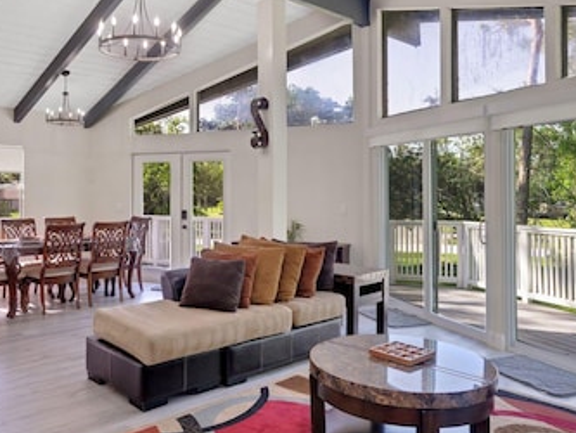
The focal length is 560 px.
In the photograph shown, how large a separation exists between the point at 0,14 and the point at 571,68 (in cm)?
571

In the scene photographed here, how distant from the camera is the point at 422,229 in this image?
610cm

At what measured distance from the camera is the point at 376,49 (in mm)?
6648

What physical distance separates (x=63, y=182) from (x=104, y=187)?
0.68 meters

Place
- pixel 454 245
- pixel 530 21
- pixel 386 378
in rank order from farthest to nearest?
pixel 454 245, pixel 530 21, pixel 386 378

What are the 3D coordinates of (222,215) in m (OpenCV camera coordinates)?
(-1.00, -0.02, 8.31)

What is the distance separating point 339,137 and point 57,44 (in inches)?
149

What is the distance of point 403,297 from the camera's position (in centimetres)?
656

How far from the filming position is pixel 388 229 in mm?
6695

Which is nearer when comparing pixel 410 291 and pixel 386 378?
pixel 386 378

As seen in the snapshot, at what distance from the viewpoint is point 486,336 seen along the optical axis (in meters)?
5.26

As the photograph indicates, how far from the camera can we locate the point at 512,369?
4.56 metres

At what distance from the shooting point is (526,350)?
497 centimetres

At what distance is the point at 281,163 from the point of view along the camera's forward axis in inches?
230

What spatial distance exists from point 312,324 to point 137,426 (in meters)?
1.77

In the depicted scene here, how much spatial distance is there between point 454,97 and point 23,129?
6.43 m

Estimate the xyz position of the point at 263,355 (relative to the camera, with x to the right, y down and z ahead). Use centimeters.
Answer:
(-19, 103, 422)

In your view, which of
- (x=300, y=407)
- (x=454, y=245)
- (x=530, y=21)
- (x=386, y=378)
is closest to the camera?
(x=386, y=378)

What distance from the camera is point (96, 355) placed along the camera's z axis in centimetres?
394

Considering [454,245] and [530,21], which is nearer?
[530,21]

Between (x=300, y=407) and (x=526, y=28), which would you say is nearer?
(x=300, y=407)

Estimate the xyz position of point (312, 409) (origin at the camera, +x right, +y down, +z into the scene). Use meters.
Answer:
(0.12, 1.03, 3.09)

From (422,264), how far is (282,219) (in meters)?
1.60
